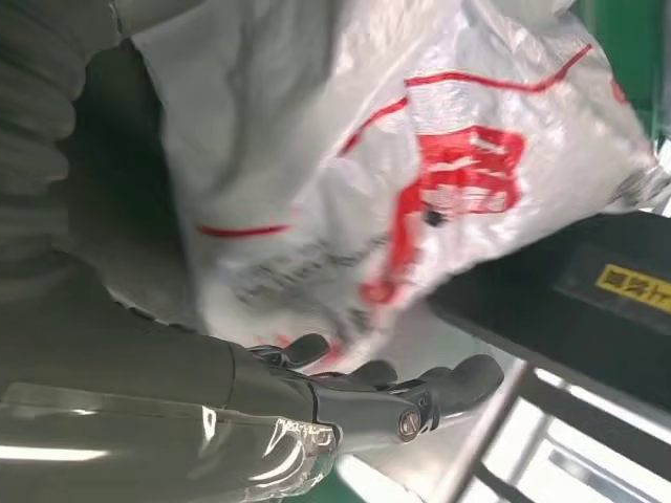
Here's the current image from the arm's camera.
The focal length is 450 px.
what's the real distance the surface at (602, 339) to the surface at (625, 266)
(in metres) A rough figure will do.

0.06

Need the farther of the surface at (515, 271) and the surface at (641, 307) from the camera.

surface at (515, 271)

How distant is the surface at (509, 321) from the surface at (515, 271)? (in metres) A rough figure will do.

0.04

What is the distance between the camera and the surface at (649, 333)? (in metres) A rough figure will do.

0.26

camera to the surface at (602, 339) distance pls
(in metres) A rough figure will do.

0.27

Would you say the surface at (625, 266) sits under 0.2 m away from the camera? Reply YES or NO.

NO

